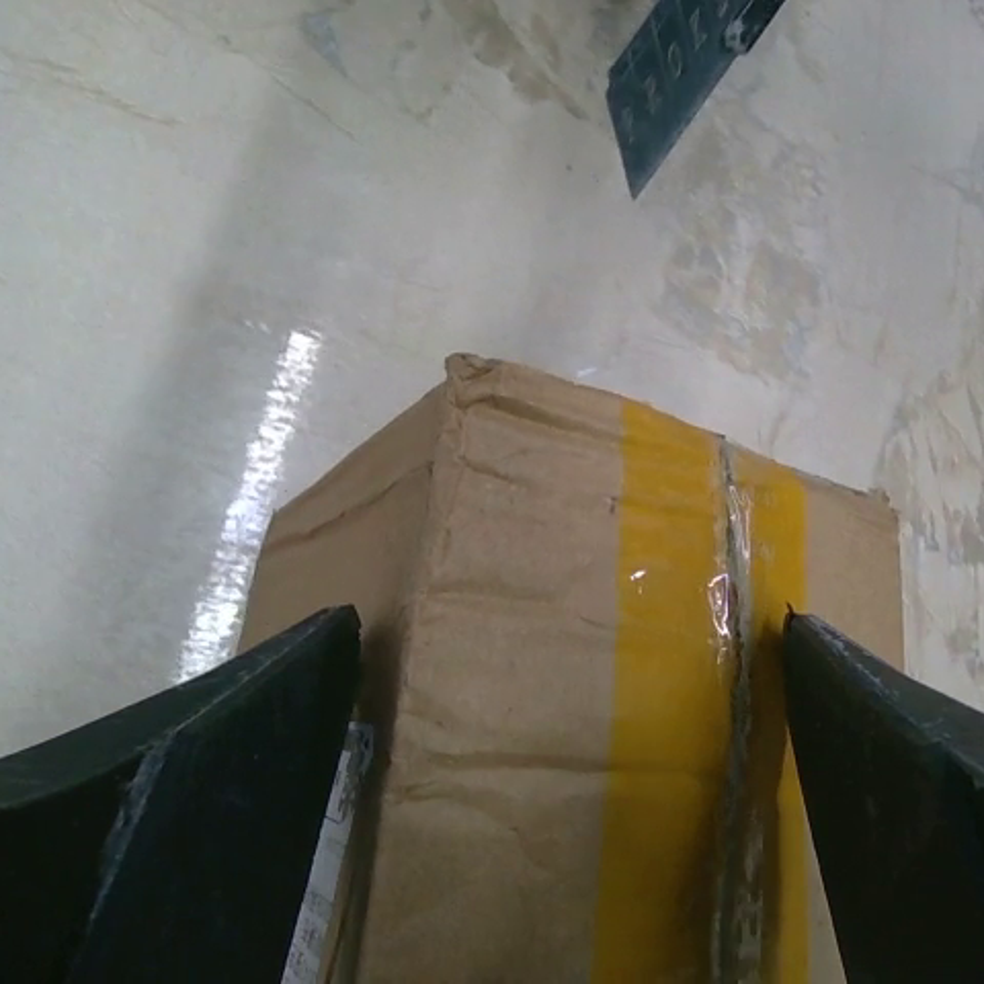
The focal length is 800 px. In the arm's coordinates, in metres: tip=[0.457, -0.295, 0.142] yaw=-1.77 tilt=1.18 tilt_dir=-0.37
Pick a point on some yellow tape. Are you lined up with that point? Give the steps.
Yellow tape: pixel (650, 679)
Going straight down, the gripper lands at: (567, 630)
Error right in the image ≈ 0.008 m
Error up in the image ≈ -0.011 m
Image right, in the arm's axes = (cos(yaw), sin(yaw)) = (cos(-1.77), sin(-1.77)) = (-0.198, -0.980)
Image up, in the arm's axes = (-sin(yaw), cos(yaw)) = (0.980, -0.198)
Move = error right × image right + error up × image up = 0.008 × (-0.198, -0.980) + (-0.011) × (0.980, -0.198) = (-0.012, -0.006) m
Target = tip + move = (0.457, -0.295) + (-0.012, -0.006) = (0.445, -0.301) m
Distance to move = √((-0.012)² + (-0.006)²) = 0.013 m
Lined up (within 0.02 m)? 0.013 < 0.02, so yes
